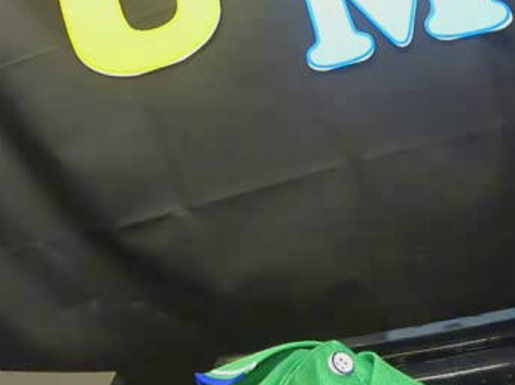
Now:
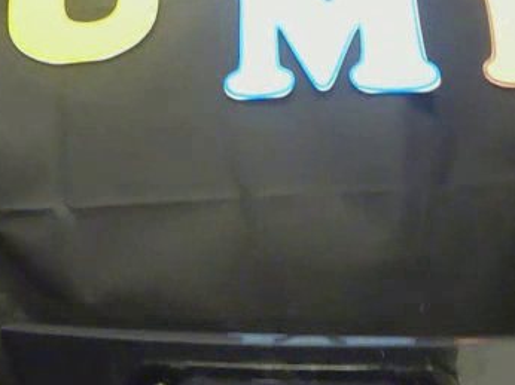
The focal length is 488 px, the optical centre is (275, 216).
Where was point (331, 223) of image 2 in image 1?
[443, 172]
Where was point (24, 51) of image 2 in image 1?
[99, 70]
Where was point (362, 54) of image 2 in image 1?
[431, 3]
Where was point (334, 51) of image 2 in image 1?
[403, 6]
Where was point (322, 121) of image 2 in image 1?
[409, 75]
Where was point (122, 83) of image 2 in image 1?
[206, 79]
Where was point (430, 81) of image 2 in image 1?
[502, 17]
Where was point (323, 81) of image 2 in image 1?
[401, 36]
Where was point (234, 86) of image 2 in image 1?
[317, 59]
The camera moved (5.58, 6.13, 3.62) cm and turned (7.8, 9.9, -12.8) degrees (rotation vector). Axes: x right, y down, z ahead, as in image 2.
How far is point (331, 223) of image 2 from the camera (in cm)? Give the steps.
Match in image 1: (443, 172)
Lens distortion: too large to triangulate
Estimated depth ≈ 81.1 cm
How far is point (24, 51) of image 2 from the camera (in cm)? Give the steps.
Match in image 1: (99, 70)
Lens distortion: too large to triangulate
Estimated depth ≈ 73.4 cm
